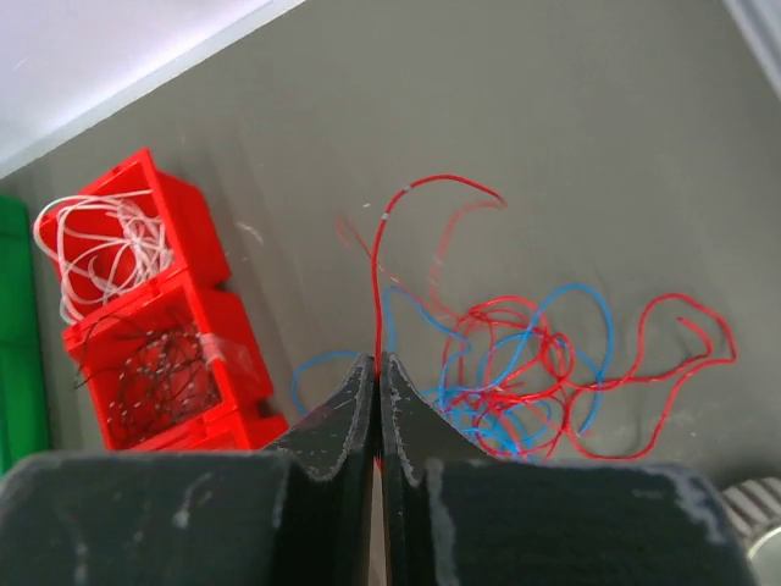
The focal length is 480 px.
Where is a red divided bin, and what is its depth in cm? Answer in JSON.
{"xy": [221, 375], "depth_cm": 36.3}
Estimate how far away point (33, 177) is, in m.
0.557
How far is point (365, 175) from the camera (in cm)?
43.2
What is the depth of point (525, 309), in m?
0.378
